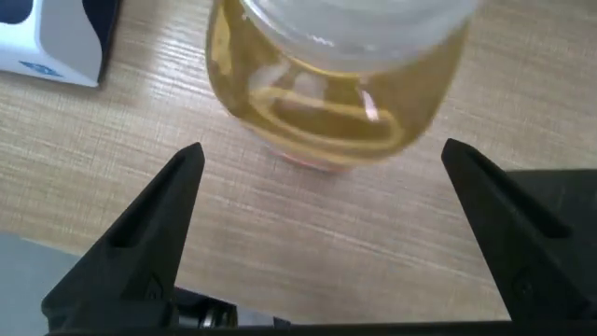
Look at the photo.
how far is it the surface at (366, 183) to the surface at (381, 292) about 7.3 cm
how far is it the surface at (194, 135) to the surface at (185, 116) about 1.5 cm
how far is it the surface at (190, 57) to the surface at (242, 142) about 6.8 cm
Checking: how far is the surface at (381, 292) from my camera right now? about 20.2 cm
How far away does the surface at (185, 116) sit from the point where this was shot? about 20.6 cm
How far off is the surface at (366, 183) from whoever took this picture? about 20.3 cm
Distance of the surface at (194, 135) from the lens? about 20.5 cm
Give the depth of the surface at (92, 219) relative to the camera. about 20.5 cm
